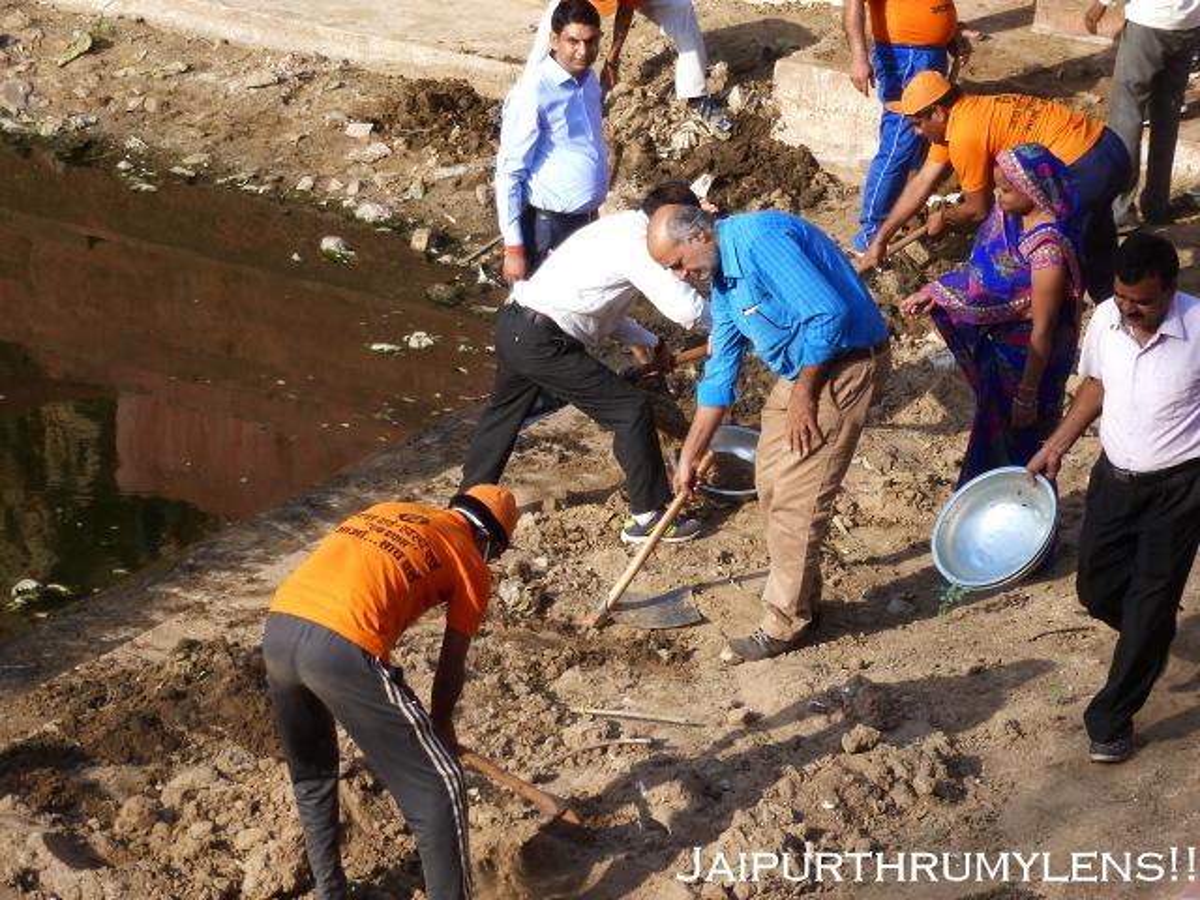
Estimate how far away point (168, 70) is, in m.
18.87
